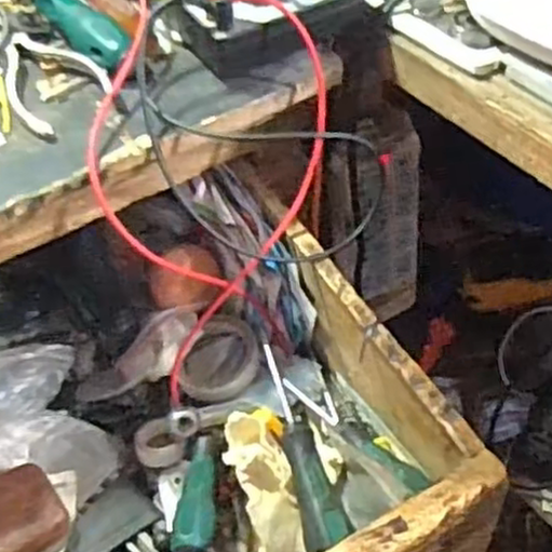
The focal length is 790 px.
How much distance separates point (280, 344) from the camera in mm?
562

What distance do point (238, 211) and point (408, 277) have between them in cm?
24.4

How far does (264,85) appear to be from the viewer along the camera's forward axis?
1.605 ft

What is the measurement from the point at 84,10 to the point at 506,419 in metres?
0.514

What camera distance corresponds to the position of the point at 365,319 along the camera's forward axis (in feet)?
1.552

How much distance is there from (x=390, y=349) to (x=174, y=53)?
0.238m

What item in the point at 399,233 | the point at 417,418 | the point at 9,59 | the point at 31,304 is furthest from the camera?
the point at 399,233

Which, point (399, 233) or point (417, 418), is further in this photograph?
point (399, 233)

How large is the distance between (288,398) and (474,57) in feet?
0.813

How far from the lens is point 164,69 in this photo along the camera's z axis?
50.5 cm

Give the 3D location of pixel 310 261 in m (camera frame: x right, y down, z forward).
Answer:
(0.023, -0.009, 0.505)

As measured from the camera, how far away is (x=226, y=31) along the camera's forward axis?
0.463 meters

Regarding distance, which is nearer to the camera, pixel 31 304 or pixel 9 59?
pixel 9 59

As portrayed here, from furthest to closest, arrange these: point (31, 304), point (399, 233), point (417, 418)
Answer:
point (399, 233) → point (31, 304) → point (417, 418)

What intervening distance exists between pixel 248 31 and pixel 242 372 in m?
0.225

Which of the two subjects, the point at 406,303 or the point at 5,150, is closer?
the point at 5,150

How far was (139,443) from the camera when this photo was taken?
0.529m

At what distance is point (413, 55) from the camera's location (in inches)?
19.44

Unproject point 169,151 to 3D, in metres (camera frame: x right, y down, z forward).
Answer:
(-0.062, -0.073, 0.466)

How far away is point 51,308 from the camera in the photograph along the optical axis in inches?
22.50

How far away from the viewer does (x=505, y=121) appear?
17.80 inches

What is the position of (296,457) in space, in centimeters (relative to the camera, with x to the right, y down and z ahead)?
(1.3, 10.9, 48.8)

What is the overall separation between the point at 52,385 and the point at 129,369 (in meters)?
0.052
